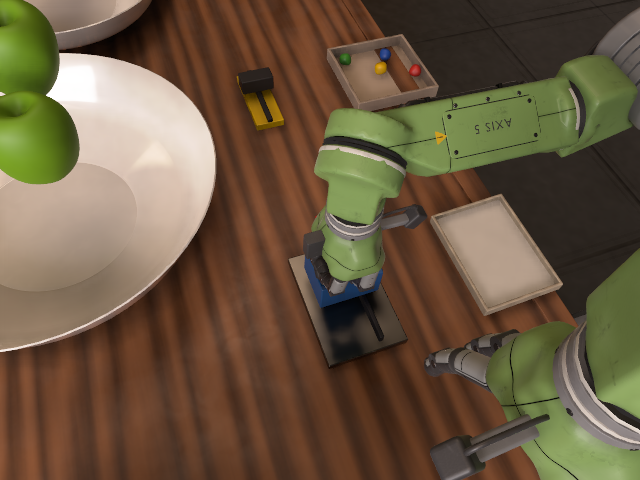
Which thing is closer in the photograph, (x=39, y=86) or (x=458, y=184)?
(x=39, y=86)

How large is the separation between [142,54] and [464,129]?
811 mm

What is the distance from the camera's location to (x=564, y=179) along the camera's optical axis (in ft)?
6.385

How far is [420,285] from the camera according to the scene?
0.794 meters

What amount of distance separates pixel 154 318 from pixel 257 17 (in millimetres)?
719

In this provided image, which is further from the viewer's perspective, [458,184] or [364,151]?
[458,184]

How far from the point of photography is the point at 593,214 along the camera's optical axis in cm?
186.3

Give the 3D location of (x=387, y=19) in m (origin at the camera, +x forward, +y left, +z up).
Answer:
(2.430, -0.314, 1.026)

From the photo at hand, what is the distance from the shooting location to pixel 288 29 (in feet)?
3.666

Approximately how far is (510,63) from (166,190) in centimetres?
194.9

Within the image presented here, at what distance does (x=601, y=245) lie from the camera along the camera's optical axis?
70.52 inches

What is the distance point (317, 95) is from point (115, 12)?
48.2 centimetres

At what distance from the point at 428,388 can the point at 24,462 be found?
516 mm

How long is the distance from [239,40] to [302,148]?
1.071ft

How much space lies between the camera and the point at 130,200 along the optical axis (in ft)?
2.774

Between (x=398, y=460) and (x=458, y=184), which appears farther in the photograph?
(x=458, y=184)

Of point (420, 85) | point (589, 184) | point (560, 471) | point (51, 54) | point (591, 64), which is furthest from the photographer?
point (589, 184)

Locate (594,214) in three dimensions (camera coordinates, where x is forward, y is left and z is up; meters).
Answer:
(1.863, -0.979, 0.091)

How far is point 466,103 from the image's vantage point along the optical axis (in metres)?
0.464

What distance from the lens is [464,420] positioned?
0.687 metres

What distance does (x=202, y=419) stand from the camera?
2.204 feet

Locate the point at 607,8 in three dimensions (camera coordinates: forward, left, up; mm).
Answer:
(2564, -1411, 1137)

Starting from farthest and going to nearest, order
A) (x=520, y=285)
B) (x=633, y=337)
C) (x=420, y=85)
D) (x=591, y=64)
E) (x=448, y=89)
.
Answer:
(x=448, y=89) > (x=420, y=85) > (x=520, y=285) > (x=591, y=64) > (x=633, y=337)
